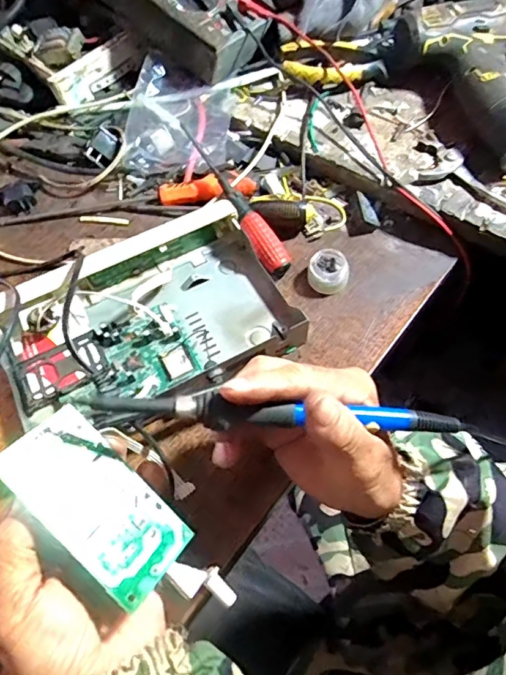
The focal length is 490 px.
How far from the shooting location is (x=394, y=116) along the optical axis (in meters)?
0.475

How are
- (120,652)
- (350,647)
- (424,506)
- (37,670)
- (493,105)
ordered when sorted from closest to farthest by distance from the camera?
(37,670), (120,652), (424,506), (493,105), (350,647)

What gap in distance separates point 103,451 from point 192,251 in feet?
0.712

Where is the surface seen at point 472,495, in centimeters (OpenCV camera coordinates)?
(13.7, 9.8, 30.4)

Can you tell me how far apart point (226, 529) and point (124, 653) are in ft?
0.309

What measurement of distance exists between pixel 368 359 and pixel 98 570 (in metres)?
0.236

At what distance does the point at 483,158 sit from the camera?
0.427 meters

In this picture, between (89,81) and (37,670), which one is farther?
(89,81)

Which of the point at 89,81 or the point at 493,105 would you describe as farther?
the point at 89,81

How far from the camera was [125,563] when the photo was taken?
0.260 metres

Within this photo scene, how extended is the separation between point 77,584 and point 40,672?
3.9 cm

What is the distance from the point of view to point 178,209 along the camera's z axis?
469 millimetres

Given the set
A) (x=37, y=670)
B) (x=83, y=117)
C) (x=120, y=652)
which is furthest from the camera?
(x=83, y=117)

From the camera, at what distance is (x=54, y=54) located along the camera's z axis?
535 mm

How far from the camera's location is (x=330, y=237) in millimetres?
443

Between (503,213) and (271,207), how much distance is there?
199mm

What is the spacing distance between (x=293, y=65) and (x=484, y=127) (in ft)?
0.637

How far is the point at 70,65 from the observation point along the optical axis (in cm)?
52.5

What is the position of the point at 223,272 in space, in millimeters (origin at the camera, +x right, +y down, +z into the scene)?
(-26, -59, 434)

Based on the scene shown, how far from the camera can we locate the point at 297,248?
0.442 m

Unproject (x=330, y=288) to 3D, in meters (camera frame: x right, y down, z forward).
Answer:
(0.066, -0.042, 0.413)

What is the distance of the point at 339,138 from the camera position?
18.15 inches

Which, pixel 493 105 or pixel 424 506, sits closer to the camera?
pixel 424 506
